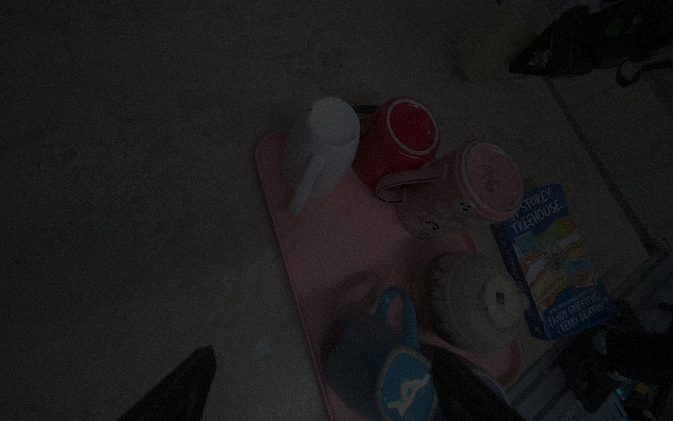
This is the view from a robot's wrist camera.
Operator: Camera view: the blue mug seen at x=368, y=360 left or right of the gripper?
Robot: right
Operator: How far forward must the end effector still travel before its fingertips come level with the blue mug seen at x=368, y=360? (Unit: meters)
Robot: 0.054 m
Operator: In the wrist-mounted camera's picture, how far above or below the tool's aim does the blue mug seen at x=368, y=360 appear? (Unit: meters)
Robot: down 0.102 m
